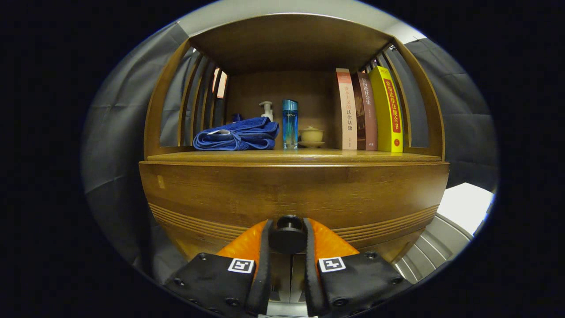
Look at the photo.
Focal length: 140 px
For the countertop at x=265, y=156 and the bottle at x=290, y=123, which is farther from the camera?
The bottle
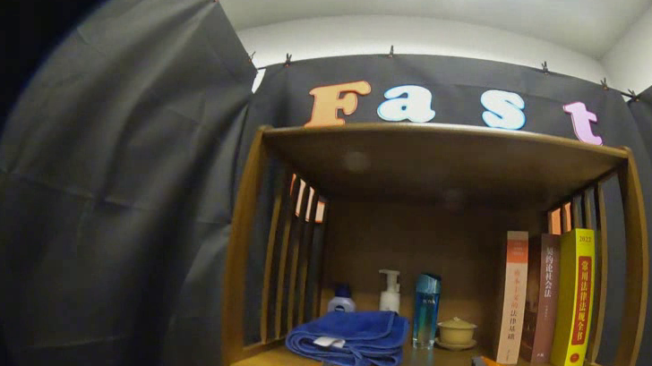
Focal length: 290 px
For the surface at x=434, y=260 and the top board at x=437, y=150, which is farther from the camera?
The surface at x=434, y=260
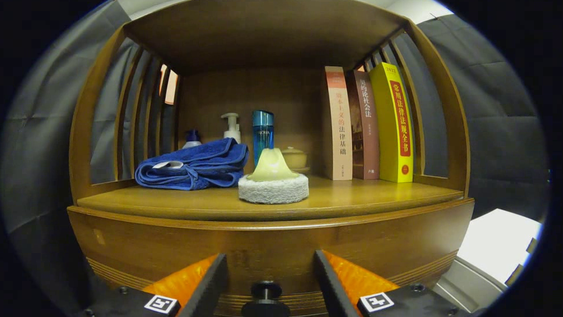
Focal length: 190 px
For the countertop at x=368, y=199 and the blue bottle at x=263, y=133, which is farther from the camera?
The blue bottle
